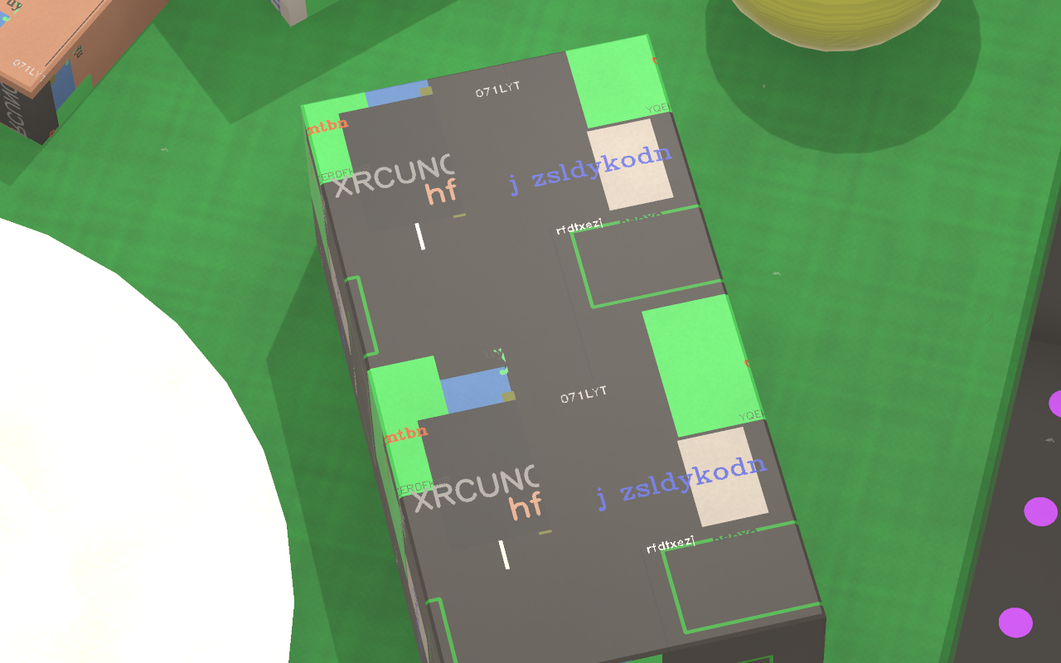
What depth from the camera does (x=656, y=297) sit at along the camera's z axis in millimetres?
1066

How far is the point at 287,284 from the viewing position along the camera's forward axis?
1.145 meters

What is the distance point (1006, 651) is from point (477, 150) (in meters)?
0.785

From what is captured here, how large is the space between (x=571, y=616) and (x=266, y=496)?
0.340 feet

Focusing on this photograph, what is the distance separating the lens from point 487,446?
1045 millimetres

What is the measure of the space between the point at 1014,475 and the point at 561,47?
2.385 feet

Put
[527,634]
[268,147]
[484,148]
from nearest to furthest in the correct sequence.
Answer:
[527,634] → [484,148] → [268,147]

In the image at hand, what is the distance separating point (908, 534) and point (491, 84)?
150mm

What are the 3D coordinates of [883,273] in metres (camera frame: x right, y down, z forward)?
(0.089, -0.015, 1.142)

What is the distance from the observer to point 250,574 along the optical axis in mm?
1081

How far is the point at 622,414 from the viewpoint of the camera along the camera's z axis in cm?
104.9

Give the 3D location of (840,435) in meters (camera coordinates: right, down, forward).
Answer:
(0.077, 0.026, 1.117)

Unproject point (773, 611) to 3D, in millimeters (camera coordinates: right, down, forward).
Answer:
(55, 63, 1021)

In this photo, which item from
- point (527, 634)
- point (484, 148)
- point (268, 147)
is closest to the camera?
point (527, 634)

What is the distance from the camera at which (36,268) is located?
1.129 metres

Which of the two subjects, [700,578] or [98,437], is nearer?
[700,578]

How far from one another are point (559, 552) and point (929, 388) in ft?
0.450

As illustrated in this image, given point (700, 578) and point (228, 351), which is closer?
point (700, 578)

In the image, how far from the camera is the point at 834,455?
111.4cm

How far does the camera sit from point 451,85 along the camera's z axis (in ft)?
3.607

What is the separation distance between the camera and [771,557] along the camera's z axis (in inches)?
40.47

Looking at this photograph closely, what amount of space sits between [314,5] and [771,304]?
0.490 ft

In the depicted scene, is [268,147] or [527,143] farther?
[268,147]
